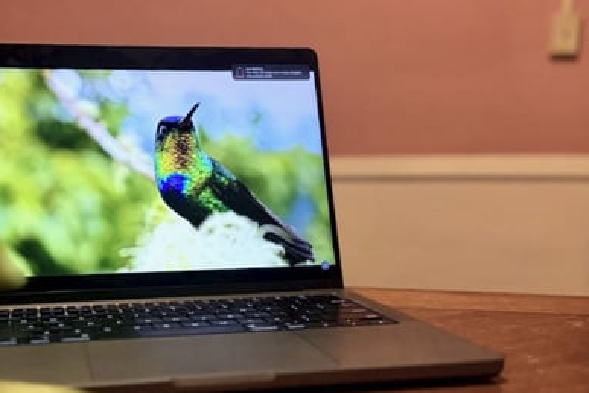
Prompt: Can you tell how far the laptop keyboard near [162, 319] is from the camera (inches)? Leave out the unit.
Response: 33.1

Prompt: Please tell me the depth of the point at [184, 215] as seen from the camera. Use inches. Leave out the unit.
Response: 37.1

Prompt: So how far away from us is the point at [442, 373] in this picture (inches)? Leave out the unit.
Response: 29.3

